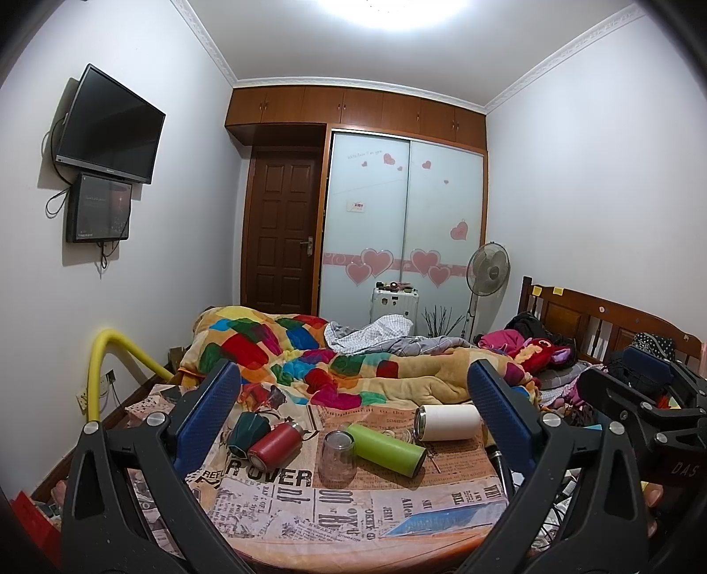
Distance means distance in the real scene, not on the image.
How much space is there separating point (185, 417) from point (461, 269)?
8.515 feet

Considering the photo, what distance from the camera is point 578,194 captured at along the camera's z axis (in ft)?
3.67

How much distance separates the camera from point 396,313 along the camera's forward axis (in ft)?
6.93

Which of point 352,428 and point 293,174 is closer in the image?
point 352,428

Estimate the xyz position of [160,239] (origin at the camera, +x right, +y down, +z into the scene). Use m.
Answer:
(-1.265, -0.294, 1.437)

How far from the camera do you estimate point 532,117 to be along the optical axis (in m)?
1.44

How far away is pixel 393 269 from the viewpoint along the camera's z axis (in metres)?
2.41

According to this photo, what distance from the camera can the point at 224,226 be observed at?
8.316 ft

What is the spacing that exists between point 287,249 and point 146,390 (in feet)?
6.82

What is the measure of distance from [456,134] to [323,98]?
130.9cm

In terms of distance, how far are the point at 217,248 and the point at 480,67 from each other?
9.426ft

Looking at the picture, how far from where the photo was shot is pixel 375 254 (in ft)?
7.84

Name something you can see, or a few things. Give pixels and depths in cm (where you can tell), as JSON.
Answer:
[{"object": "clear glass", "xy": [337, 457]}, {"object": "colourful quilt", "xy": [318, 353], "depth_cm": 108.6}, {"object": "white cup", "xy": [446, 423], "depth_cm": 49.3}, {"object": "red bottle", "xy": [274, 445], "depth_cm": 42.9}, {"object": "green bottle", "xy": [384, 449], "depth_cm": 43.8}, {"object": "yellow pipe", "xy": [95, 368]}]

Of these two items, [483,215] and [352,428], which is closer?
[352,428]

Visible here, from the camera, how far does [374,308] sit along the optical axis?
83.42 inches

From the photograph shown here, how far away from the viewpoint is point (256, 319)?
114.8cm

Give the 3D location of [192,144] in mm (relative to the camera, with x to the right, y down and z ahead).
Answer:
(-1226, -1074, 1602)

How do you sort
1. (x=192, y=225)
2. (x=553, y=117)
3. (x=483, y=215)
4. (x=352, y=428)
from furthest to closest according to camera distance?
1. (x=483, y=215)
2. (x=192, y=225)
3. (x=553, y=117)
4. (x=352, y=428)
